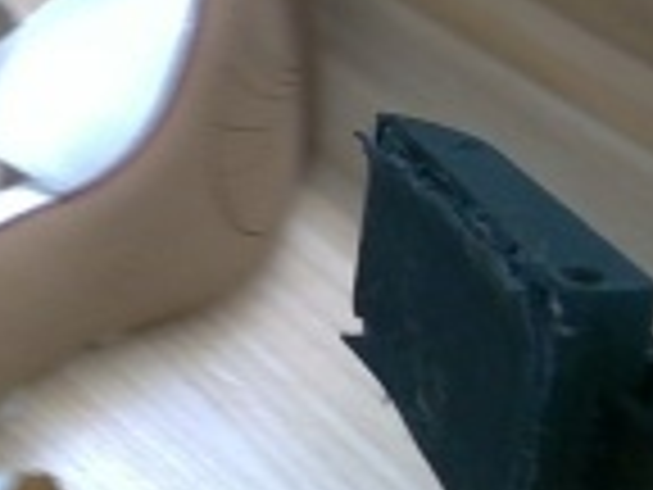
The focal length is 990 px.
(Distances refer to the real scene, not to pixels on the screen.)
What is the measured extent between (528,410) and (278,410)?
157 mm

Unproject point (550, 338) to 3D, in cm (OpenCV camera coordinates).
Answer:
(1.5, 0.6, 7.9)

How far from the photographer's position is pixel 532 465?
8.3cm

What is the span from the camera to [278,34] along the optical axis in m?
0.245

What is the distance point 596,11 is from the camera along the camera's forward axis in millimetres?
323

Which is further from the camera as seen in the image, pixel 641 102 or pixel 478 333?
pixel 641 102

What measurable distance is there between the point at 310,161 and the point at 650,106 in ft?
0.309

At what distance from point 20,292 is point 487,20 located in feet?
0.563

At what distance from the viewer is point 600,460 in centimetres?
8.3

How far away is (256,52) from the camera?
235 mm

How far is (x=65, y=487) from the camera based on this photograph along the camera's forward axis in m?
0.215

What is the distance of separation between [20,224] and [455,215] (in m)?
0.130

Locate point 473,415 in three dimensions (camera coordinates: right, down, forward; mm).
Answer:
(11, 14, 89)

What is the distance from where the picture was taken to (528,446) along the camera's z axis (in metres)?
0.082

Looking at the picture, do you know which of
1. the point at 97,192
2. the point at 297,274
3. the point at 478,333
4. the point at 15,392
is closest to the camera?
the point at 478,333

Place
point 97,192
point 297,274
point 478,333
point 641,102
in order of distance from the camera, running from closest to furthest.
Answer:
point 478,333
point 97,192
point 297,274
point 641,102

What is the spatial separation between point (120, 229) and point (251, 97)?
0.048m

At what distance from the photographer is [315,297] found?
253 mm

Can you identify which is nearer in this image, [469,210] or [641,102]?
[469,210]

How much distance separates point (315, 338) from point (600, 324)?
0.559ft

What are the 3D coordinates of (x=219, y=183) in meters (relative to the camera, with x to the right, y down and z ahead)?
(-0.025, -0.014, 0.231)

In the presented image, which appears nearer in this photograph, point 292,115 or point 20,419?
point 20,419

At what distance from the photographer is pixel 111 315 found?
22.7 centimetres
